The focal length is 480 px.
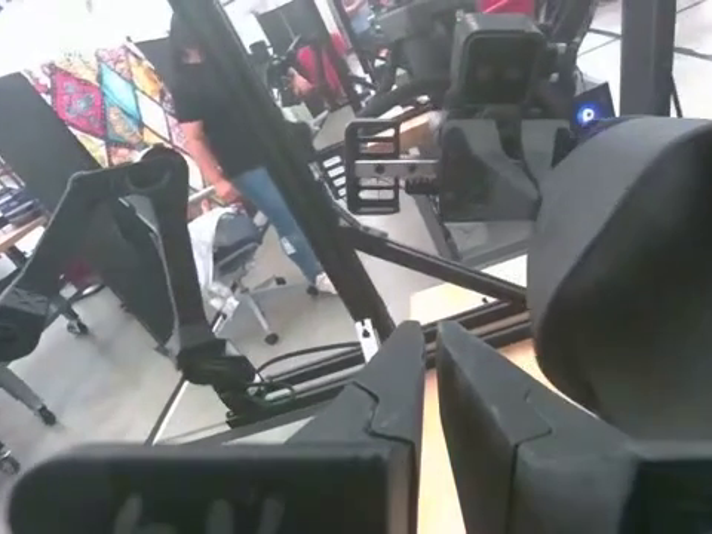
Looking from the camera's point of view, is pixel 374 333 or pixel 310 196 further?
pixel 374 333

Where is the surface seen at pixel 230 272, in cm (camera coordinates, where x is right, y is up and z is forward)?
(-63.2, -2.6, 251.1)

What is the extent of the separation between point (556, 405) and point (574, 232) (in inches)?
5.02

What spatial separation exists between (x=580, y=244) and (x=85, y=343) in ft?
14.239

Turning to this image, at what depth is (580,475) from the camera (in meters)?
0.043

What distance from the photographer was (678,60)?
3263mm

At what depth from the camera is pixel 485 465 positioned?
0.069 meters

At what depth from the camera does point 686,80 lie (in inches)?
116.21

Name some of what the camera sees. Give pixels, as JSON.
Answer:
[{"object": "person", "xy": [214, 103]}]

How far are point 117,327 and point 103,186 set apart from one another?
141.80 inches

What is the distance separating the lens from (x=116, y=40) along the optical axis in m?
3.250

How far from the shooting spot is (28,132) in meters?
2.583

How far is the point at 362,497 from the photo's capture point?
3.9 cm

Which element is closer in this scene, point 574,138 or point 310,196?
point 574,138

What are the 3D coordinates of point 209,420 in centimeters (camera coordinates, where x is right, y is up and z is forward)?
(-66.3, -70.2, 225.6)

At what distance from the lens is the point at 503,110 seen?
275mm

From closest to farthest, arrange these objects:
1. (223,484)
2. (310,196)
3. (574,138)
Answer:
(223,484) → (574,138) → (310,196)

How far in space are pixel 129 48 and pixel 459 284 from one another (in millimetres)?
3476
